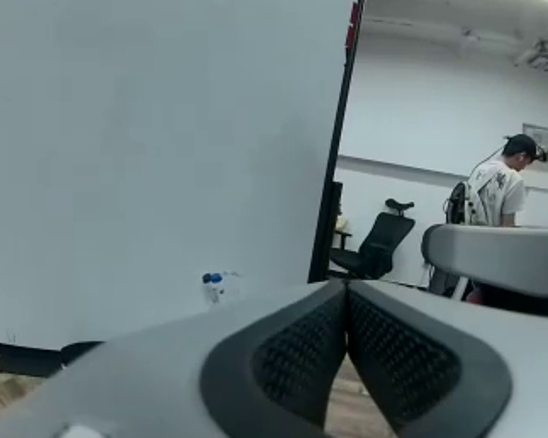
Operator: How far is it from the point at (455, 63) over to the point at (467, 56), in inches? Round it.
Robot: That's roughly 8 inches.
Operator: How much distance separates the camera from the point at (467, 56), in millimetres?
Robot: It's about 2096 millimetres away.
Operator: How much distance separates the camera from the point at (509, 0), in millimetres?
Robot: The camera is 1243 millimetres from the point at (509, 0).
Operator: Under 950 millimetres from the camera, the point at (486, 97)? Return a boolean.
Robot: False
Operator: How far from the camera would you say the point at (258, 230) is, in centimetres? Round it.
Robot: Roughly 45 centimetres from the viewpoint.
